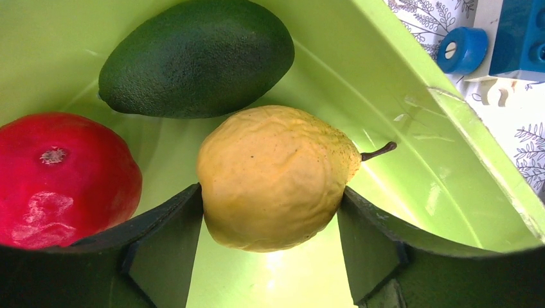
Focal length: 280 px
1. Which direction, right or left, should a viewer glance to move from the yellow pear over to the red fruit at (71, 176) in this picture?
Left.
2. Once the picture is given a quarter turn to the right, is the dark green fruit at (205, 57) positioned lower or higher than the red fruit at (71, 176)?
Lower.
